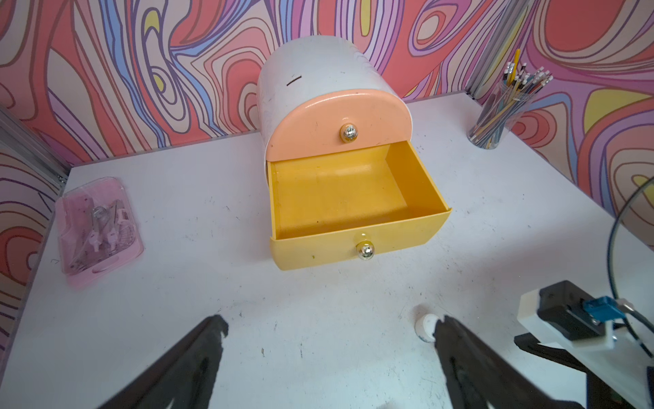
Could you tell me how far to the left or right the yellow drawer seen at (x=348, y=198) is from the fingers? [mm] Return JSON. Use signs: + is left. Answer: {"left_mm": -34}
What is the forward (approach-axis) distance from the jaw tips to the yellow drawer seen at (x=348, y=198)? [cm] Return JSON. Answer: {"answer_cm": 28.1}
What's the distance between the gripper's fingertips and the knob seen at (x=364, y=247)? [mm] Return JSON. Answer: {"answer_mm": 192}
